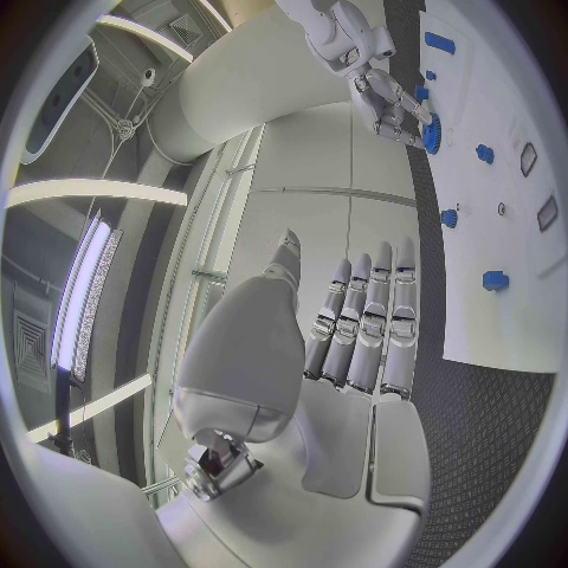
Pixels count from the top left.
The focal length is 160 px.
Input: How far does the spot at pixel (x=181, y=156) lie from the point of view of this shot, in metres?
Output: 1.646 metres
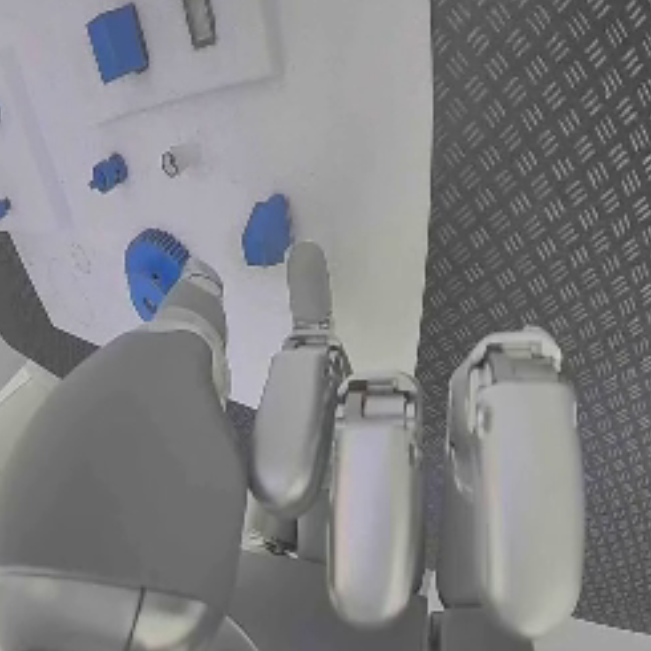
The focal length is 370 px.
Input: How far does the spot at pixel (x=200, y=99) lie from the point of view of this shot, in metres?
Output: 0.132 metres
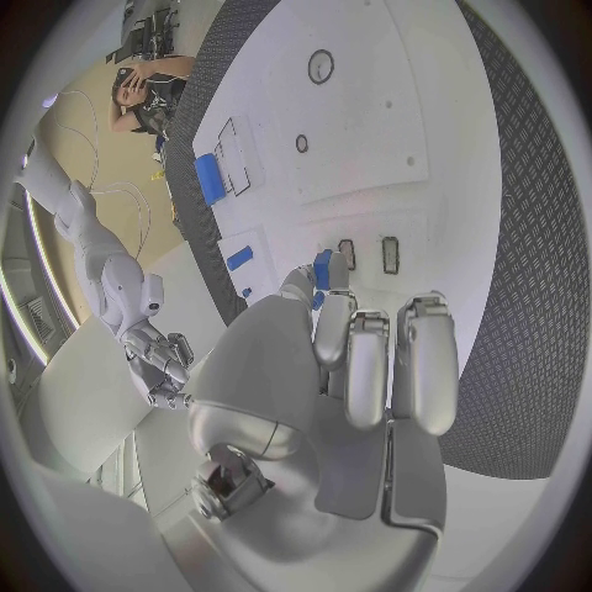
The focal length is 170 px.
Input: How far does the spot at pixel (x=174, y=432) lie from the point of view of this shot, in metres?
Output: 0.924 metres
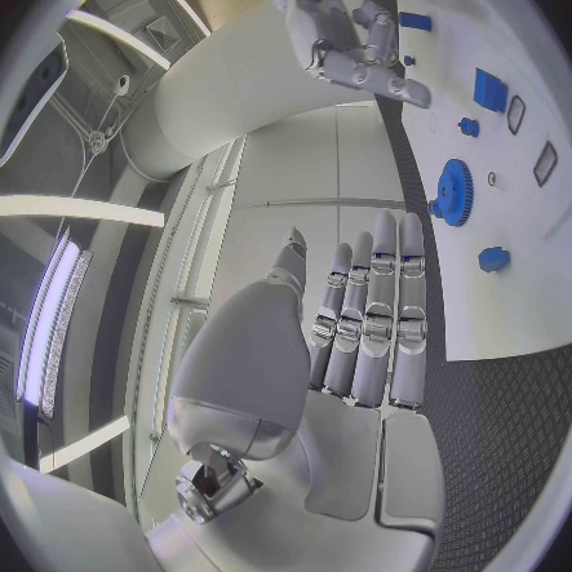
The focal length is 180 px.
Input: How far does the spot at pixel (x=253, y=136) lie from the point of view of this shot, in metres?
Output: 1.513 metres
